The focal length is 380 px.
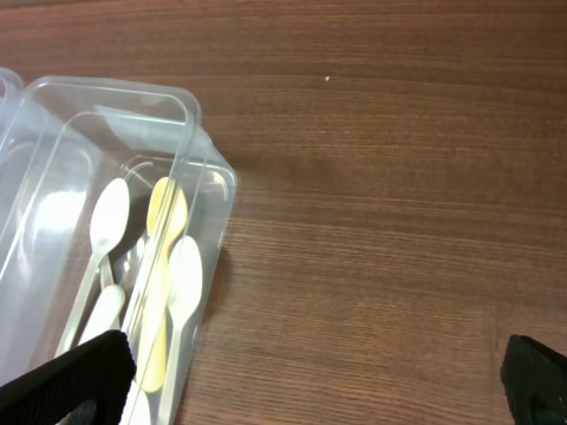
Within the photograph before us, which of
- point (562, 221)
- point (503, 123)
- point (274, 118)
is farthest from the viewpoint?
point (274, 118)

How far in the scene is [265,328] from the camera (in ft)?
0.92

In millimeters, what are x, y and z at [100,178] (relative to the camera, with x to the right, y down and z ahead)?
(-159, -30, 350)

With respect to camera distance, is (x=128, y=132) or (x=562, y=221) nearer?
(x=562, y=221)

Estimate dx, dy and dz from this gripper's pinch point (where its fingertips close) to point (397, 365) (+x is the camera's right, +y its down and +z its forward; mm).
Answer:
(69, 68, 157)

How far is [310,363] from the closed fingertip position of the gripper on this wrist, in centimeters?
18.6

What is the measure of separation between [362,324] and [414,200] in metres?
0.10

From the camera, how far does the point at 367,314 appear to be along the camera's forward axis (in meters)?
0.27

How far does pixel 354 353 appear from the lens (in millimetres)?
260

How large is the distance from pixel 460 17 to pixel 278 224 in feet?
0.77

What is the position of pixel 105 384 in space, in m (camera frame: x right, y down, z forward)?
(-0.039, 0.038, 0.088)

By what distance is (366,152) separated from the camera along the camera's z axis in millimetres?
299

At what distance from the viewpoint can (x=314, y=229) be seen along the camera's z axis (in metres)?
0.29

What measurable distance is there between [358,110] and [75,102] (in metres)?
0.21

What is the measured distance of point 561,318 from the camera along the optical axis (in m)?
0.23

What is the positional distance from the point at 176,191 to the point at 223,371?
0.14 m

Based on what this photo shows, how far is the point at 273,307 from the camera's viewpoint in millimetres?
283

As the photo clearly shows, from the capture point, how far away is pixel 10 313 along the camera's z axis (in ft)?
1.02

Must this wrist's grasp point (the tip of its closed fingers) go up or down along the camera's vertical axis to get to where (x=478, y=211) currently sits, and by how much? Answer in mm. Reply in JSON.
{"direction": "up", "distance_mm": 35}

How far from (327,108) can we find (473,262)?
0.547ft

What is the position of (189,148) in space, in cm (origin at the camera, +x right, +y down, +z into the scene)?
(-5.6, -3.9, 23.6)

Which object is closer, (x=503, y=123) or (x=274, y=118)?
(x=503, y=123)

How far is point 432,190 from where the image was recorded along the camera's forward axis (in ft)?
0.91

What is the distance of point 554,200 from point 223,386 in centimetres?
27.0

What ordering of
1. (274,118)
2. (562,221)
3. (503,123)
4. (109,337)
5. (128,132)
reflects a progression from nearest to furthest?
(109,337)
(562,221)
(503,123)
(128,132)
(274,118)

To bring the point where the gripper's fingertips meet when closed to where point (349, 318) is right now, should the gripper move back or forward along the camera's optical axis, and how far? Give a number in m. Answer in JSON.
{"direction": "forward", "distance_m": 0.173}
